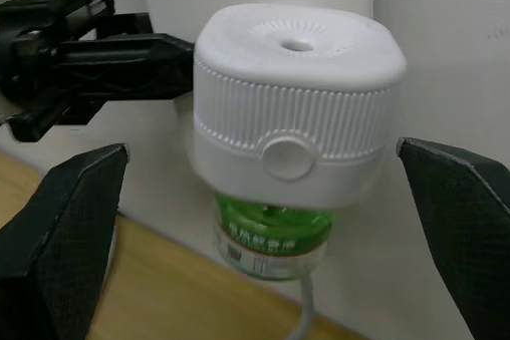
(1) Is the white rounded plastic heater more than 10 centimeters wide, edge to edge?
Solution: No.
